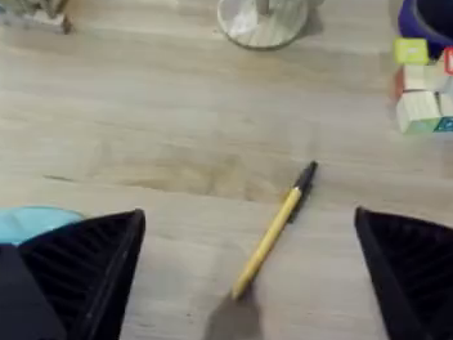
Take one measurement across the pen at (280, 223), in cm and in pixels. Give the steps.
Physical span ~ 14.4 cm
Edges: (235, 299), (316, 164)
Apparent span = sqrt((316 - 235)**2 + (299 - 164)**2) = 157 px
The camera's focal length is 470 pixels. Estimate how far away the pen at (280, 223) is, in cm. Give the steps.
Distance = focal length * physical span / apparent span = 470 * 14.4 / 157 = 43.1 cm
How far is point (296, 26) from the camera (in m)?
0.510
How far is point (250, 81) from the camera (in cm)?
49.4
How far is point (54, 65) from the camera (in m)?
0.514
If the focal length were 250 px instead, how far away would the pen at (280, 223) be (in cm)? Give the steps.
Distance = focal length * physical span / apparent span = 250 * 14.4 / 157 = 22.9 cm
